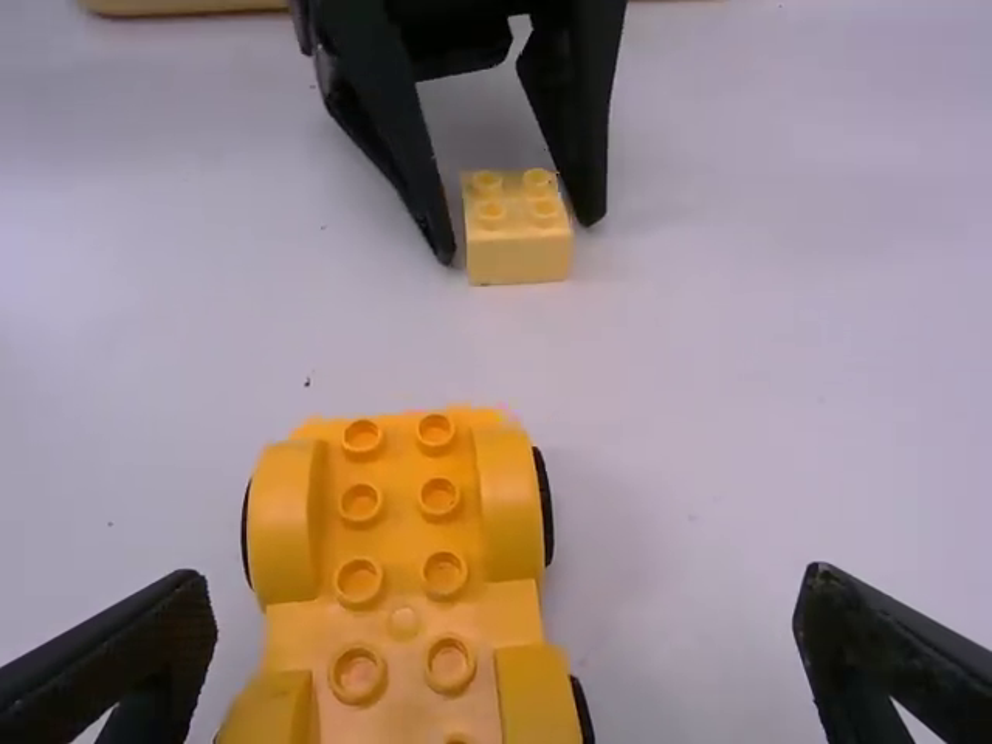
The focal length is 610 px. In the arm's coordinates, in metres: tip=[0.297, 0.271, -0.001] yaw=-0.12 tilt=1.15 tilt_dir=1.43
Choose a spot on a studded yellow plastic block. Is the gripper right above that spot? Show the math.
Studded yellow plastic block: at (394, 527)
Going straight down, the gripper lands at: (499, 640)
Offset right in the picture ≈ -0.021 m
Offset up in the picture ≈ 0.022 m
Picture right, in the arm's axes = (cos(yaw), sin(yaw)) = (cos(-0.12), sin(-0.12)) = (0.993, -0.120)
Picture up, in the arm's axes = (-sin(yaw), cos(yaw)) = (0.120, 0.993)
Move = offset right × picture right + offset up × picture up = -0.021 × (0.993, -0.120) + 0.022 × (0.120, 0.993) = (-0.018, 0.024) m
Goal = tip + move = (0.297, 0.271) + (-0.018, 0.024) = (0.279, 0.295) m
Distance to move = √((-0.018)² + 0.024²) = 0.030 m
Lined up (within 0.02 m)? 0.030 ≥ 0.02, so no
